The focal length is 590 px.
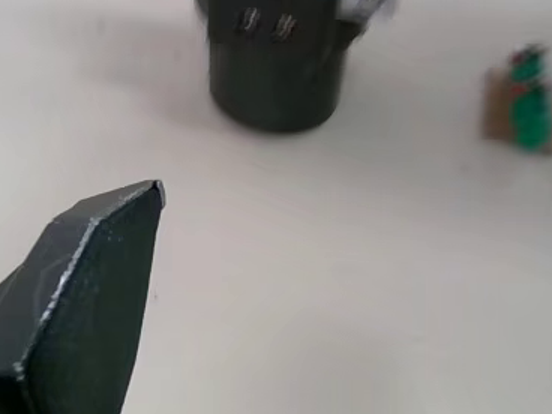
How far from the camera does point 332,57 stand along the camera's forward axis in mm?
183

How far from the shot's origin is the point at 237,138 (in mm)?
206

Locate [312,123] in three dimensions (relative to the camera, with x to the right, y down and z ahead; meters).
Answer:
(0.013, -0.030, 0.207)

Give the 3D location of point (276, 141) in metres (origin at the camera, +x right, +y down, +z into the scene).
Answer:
(0.000, -0.023, 0.206)

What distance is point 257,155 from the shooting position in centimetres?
20.3

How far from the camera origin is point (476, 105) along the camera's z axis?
0.22 meters

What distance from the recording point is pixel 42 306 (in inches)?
2.54

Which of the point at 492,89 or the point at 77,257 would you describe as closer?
the point at 77,257

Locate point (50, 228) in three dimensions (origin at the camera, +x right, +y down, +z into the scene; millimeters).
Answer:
(-29, 3, 76)

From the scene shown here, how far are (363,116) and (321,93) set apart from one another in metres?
0.03

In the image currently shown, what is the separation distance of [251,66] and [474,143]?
88mm

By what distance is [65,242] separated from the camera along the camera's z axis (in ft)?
0.24

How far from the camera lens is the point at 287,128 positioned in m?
0.20

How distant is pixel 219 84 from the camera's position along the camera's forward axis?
0.655 ft

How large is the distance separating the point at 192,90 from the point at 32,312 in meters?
0.17

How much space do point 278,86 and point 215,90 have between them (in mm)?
29

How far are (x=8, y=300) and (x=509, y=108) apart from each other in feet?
0.67

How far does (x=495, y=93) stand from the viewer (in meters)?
0.23

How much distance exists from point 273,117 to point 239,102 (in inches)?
0.50

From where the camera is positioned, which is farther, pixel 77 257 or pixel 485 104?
pixel 485 104
